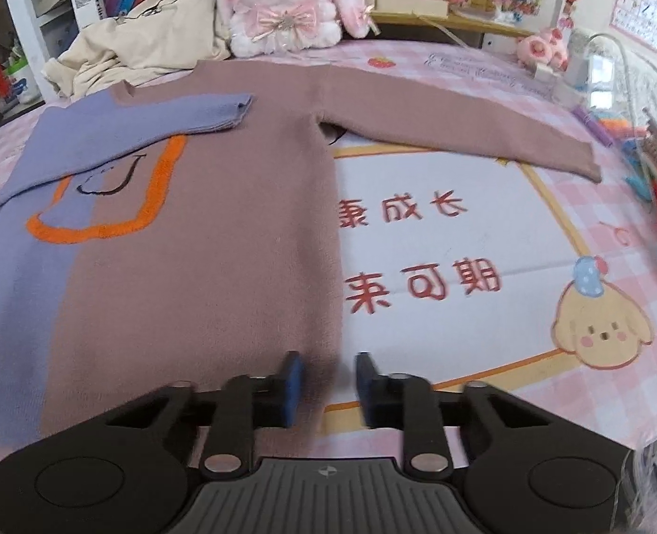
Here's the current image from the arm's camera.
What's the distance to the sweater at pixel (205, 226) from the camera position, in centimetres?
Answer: 22.1 centimetres.
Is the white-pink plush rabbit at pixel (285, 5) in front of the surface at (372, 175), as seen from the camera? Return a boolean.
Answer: False
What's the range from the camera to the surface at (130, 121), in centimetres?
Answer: 30.3 centimetres.
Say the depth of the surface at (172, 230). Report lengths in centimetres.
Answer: 21.9 centimetres.
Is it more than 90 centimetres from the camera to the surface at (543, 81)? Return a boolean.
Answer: False
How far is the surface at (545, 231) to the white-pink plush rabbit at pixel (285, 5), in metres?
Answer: 0.412 metres.
